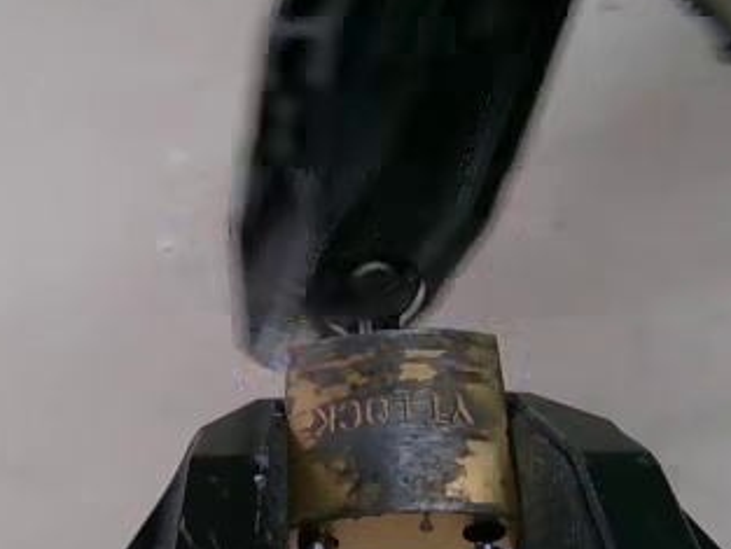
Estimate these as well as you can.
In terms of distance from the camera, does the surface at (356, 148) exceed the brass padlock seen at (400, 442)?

yes

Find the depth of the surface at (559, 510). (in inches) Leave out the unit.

3.1

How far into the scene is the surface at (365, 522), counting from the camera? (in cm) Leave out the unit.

8.8

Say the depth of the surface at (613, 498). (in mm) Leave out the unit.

72

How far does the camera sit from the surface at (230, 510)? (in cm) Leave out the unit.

7.3

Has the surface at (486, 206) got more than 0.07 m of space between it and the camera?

yes

